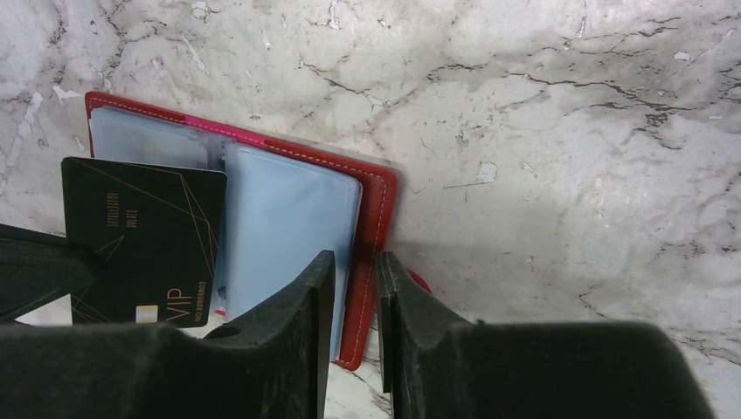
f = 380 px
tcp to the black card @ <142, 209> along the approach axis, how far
1.6 cm
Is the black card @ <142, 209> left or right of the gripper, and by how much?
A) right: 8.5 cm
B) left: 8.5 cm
B
